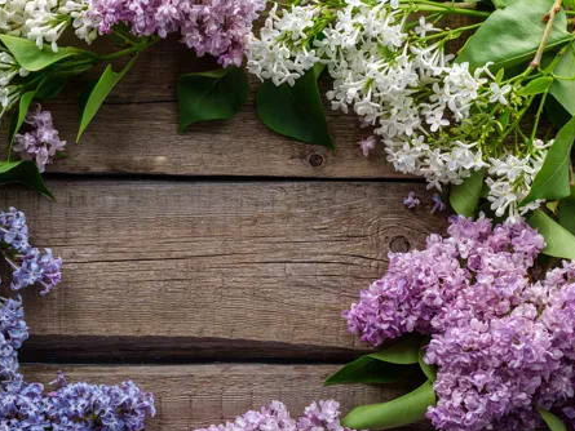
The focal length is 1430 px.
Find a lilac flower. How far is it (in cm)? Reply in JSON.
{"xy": [39, 140], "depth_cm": 95.2}
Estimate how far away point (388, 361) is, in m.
0.964
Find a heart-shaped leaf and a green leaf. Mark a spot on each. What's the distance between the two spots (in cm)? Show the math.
Heart-shaped leaf: pixel (211, 96), depth: about 96.7 cm
Green leaf: pixel (0, 169), depth: about 93.7 cm
Difference in the image plane: about 14.8 cm
Depth difference = 96.7 - 93.7 = 3.0 cm
Total distance = sqrt(difference in the image plane^2 + depth difference^2) = sqrt(14.8^2 + 3.0^2) = 15.1 cm
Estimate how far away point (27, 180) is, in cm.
96.4
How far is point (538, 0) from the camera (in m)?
0.944
